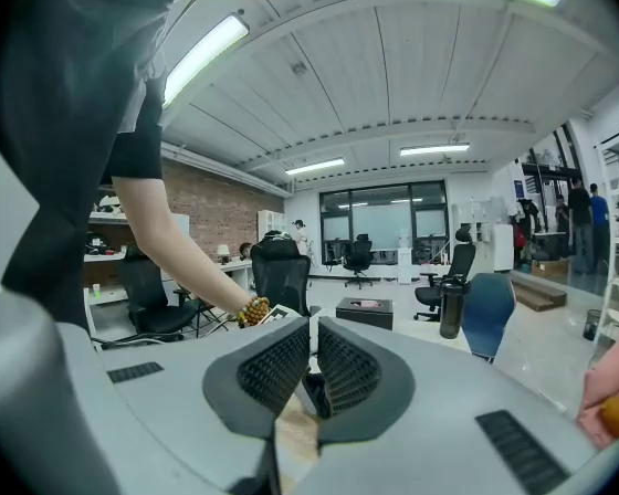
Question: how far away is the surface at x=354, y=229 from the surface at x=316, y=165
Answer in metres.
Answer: 2.22 m

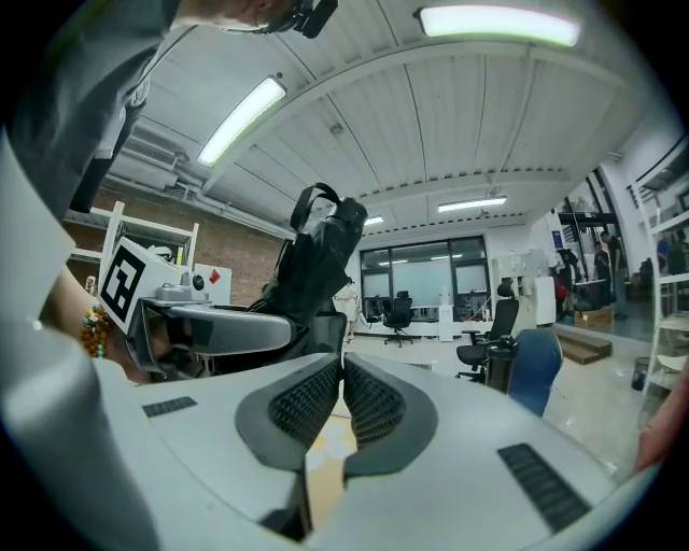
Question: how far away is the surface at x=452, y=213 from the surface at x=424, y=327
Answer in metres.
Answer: 2.84 m

